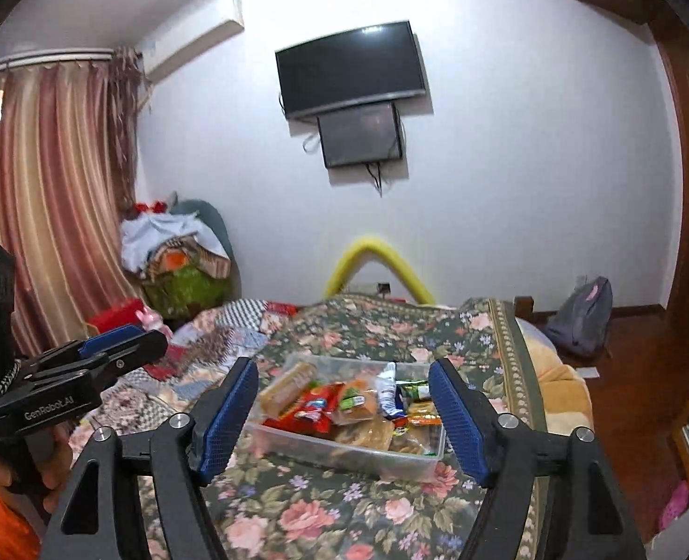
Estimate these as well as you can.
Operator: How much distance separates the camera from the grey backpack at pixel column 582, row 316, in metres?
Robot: Approx. 1.028 m.
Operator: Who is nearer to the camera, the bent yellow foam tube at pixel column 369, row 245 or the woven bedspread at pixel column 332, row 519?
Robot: The woven bedspread.
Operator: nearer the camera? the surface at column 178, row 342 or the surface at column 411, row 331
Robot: The surface at column 411, row 331.
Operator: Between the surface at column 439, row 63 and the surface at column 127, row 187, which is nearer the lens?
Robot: The surface at column 439, row 63.
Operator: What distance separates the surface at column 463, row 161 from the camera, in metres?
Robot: Approx. 1.257 m.
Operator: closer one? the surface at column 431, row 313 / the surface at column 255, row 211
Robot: The surface at column 431, row 313.
